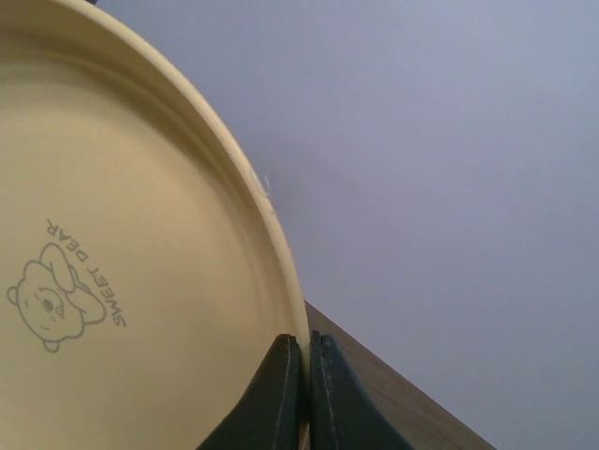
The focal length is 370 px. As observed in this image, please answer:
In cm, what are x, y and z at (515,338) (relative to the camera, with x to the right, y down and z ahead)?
(27.6, 14.4, 45.9)

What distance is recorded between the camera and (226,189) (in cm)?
11.1

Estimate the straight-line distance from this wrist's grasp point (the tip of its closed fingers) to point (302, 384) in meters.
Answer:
0.013

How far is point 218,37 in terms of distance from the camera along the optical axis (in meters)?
0.527

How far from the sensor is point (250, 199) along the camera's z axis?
10.0 centimetres

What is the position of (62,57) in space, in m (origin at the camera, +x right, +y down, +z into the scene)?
(-0.072, -0.051, 0.111)

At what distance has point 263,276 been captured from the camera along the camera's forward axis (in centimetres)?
11.0

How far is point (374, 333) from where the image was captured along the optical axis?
528mm

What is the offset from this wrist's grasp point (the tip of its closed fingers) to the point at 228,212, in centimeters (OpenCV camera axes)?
(-2.3, -3.8, 1.7)

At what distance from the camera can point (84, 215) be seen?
125 millimetres

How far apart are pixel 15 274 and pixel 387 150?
417 millimetres

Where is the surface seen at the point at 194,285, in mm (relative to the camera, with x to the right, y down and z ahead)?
(-34, 20, 120)

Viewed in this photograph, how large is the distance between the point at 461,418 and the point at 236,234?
0.535 metres

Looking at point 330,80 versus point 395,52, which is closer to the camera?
point 395,52

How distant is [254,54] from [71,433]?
49.2 cm

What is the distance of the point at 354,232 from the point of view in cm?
51.0

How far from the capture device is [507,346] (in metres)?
0.464

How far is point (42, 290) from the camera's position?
13.5 cm

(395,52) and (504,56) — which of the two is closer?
(504,56)

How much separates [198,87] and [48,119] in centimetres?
47.5

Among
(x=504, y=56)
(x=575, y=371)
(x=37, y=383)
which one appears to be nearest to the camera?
(x=37, y=383)

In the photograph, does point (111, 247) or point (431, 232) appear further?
point (431, 232)

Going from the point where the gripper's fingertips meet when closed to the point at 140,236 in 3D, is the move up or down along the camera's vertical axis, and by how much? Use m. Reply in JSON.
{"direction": "up", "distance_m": 0.030}

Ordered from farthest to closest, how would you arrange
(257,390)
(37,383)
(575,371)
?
(575,371) > (37,383) > (257,390)

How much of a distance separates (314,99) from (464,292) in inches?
12.67

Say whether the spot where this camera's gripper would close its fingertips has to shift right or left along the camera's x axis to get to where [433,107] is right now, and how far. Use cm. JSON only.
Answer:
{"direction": "right", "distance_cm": 16.3}

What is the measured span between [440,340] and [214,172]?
47.5cm
